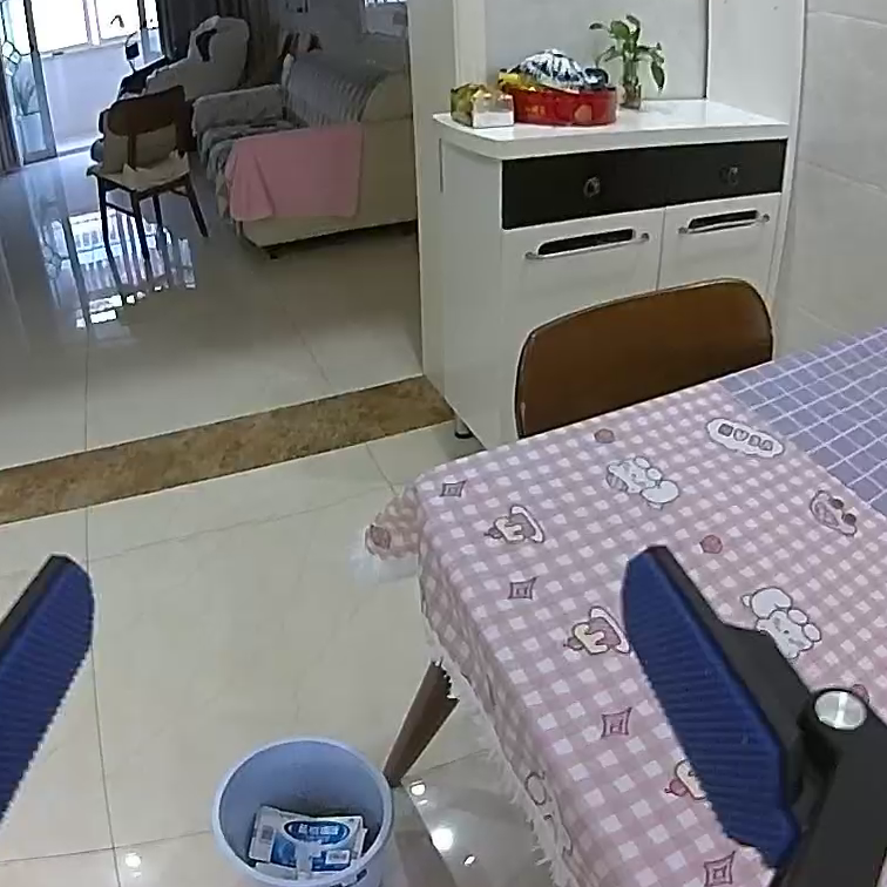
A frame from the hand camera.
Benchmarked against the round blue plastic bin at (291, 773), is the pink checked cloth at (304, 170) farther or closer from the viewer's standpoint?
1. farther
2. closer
1
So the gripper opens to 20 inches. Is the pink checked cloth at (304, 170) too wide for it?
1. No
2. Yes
1
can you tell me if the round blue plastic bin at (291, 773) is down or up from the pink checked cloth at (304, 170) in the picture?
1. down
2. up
1
